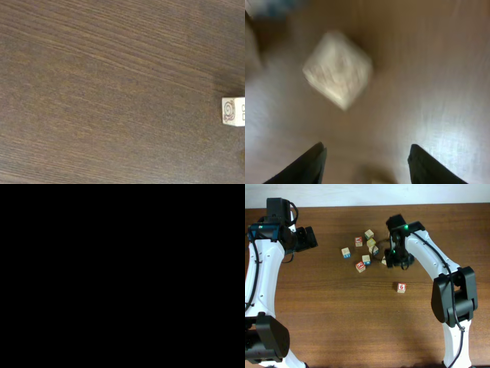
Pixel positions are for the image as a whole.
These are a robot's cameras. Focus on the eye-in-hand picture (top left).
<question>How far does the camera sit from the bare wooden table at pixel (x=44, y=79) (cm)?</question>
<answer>28 centimeters, roughly.</answer>
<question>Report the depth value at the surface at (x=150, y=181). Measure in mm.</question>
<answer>That's 290 millimeters.</answer>
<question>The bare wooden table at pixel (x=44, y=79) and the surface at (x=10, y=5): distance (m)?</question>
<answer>Just about 0.09 meters.</answer>
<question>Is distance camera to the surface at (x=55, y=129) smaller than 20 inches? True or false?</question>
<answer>True.</answer>
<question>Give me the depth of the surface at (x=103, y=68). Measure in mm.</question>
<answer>It's about 287 millimeters away.</answer>
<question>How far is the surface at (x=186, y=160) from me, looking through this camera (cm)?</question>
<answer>About 29 centimeters from the camera.</answer>
